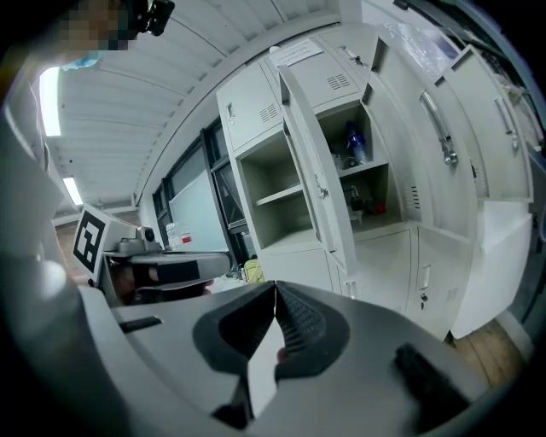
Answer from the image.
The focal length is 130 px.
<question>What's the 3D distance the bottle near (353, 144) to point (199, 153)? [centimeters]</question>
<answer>Approximately 233cm.</answer>
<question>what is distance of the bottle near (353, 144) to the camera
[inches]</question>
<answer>Approximately 20in.</answer>
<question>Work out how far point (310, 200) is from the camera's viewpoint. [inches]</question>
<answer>Approximately 17in.</answer>
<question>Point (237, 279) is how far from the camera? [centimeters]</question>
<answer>Approximately 161cm.</answer>
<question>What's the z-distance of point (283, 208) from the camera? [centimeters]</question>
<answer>Approximately 89cm.</answer>
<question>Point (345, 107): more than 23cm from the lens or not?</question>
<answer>Yes.</answer>
